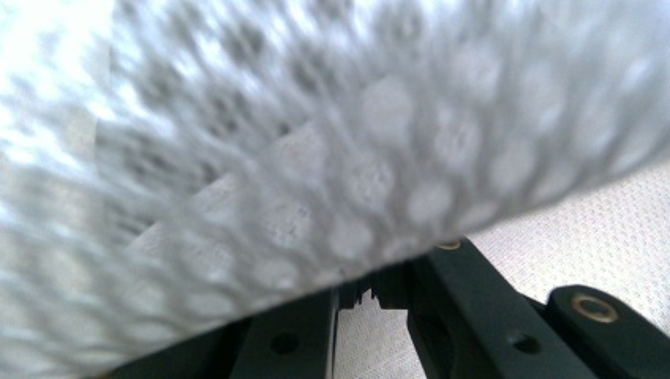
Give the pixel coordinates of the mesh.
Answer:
[332,206]

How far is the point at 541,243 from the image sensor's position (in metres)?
0.140

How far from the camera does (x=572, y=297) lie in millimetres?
59

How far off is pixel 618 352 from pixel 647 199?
144mm

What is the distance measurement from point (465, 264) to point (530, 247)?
0.091m

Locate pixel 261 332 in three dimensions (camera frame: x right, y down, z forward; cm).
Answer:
(-1.1, 2.2, 5.3)

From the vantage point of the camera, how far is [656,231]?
14.6cm

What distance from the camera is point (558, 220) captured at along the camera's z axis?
146mm

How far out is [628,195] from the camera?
0.502 ft

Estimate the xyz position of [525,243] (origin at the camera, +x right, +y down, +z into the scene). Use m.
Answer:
(0.078, 0.022, 0.140)

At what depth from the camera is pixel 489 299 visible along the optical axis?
0.057 meters

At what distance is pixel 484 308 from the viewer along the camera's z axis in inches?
2.17

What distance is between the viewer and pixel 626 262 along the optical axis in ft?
0.454

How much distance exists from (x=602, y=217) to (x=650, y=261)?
0.023 meters
